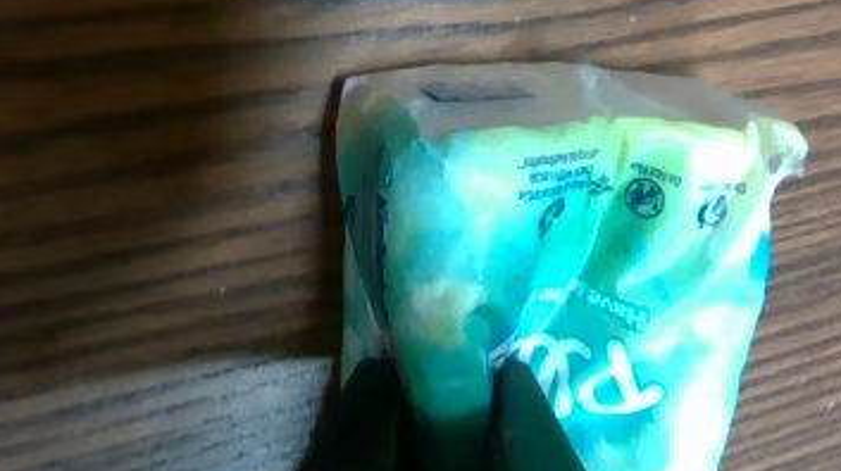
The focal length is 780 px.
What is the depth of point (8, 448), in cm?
9.4
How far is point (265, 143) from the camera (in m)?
0.092
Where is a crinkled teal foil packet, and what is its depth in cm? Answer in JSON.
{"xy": [561, 184], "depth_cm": 8.5}
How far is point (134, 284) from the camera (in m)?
0.093
